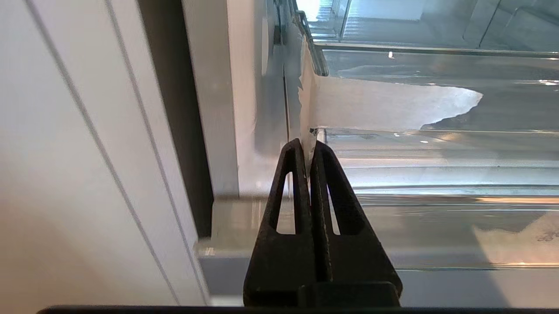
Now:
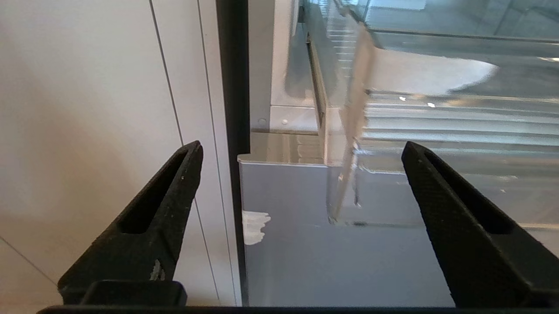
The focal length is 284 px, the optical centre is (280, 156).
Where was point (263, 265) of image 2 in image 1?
out of view
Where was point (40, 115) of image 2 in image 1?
out of view
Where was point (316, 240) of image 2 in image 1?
out of view
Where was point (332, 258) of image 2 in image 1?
out of view
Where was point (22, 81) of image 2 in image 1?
out of view
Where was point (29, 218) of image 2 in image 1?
out of view
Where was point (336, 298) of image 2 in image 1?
out of view
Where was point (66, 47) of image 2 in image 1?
out of view
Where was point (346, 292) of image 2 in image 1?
out of view
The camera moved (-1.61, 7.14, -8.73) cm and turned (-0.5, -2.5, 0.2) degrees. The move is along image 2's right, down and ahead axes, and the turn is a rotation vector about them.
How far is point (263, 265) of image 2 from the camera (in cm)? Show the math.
Same point in image 1: out of view, so can't triangulate
Depth by eye ~ 50.5 cm
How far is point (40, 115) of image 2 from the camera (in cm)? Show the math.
Same point in image 1: out of view, so can't triangulate
Depth by eye ~ 38.7 cm
